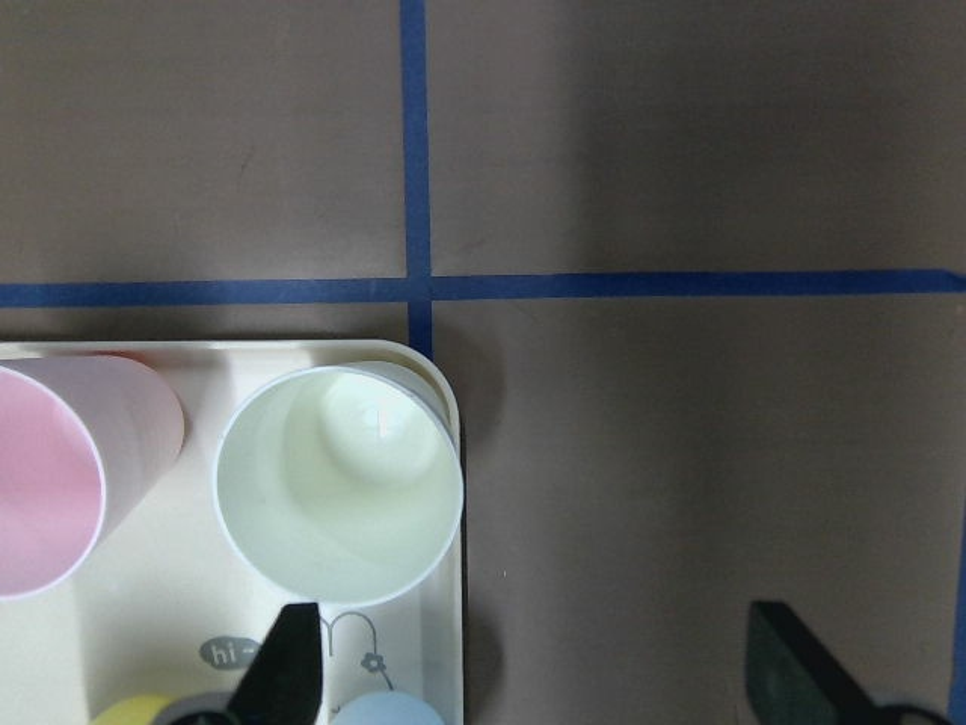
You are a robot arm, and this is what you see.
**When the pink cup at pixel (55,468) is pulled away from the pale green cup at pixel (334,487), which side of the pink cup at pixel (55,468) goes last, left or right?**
right

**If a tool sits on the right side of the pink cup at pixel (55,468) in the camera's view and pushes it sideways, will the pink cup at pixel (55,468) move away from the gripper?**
yes

